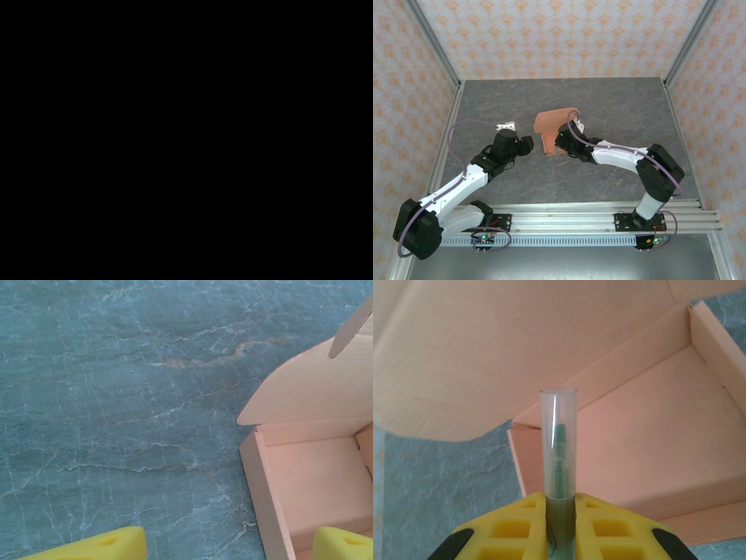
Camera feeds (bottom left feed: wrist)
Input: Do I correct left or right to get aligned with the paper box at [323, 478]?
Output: right
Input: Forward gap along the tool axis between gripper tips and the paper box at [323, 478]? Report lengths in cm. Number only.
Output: 16.9
